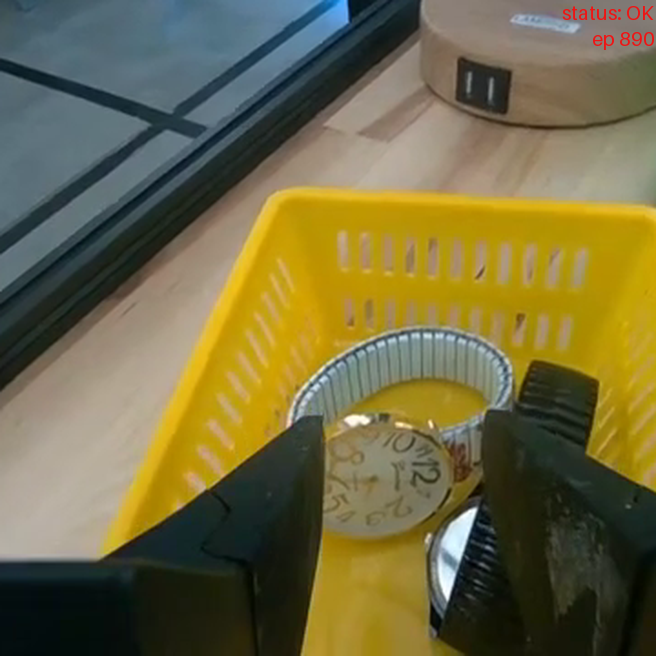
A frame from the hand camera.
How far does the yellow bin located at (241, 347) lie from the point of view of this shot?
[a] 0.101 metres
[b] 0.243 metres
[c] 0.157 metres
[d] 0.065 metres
c
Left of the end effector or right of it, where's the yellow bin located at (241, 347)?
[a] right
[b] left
b
